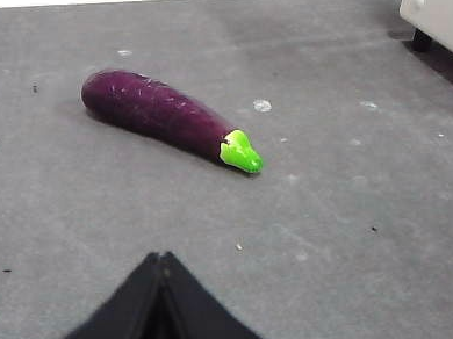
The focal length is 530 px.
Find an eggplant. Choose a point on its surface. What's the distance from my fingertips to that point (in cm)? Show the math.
Where the fingertips would meet: pixel (164, 289), depth ≈ 12.3 cm
Eggplant: pixel (170, 118), depth ≈ 38.7 cm
Forward = object depth - fingertip depth = 38.7 - 12.3 = 26.4 cm
Right of the fingertips ≈ 0.7 cm
Down from the fingertips ≈ -6.2 cm
Straight-line distance = √(forward² + right² + down²) = √(26.4² + 0.7² + (-6.2)²) = 27.1 cm
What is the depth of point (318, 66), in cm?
52.3
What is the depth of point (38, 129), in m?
0.43
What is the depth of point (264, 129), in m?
0.42
